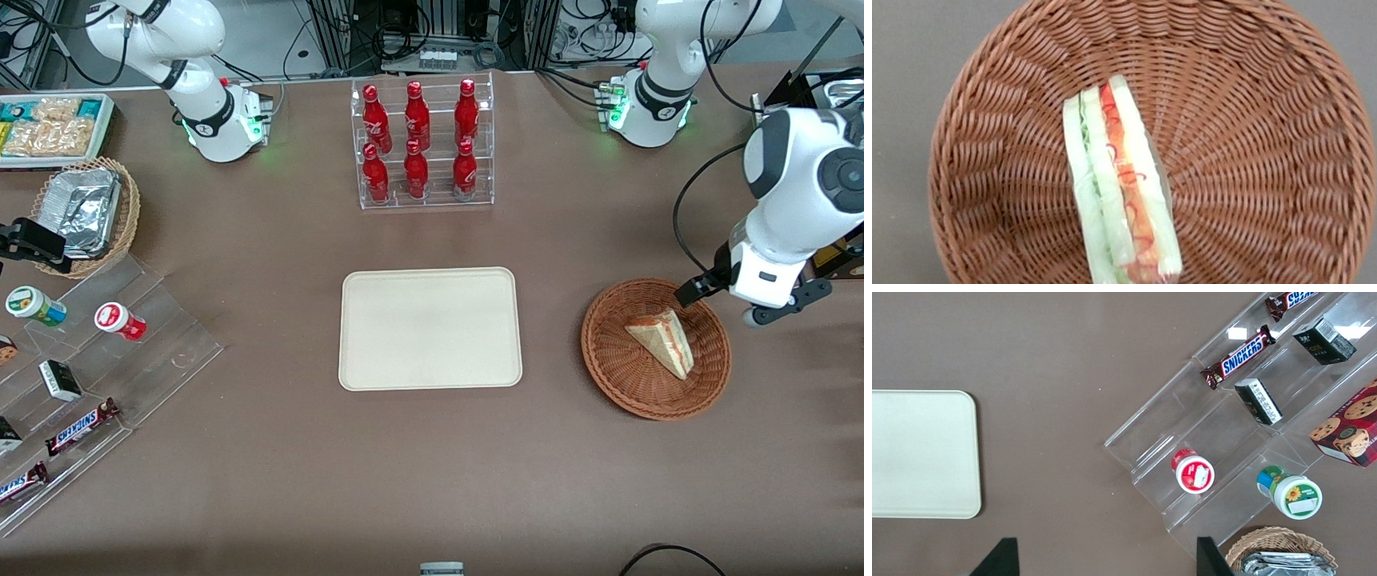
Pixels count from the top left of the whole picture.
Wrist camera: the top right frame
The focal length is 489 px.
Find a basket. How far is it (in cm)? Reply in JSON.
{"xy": [1277, 166], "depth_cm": 35.3}
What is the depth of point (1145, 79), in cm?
34.6
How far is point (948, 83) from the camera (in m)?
0.362
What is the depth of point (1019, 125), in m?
0.354
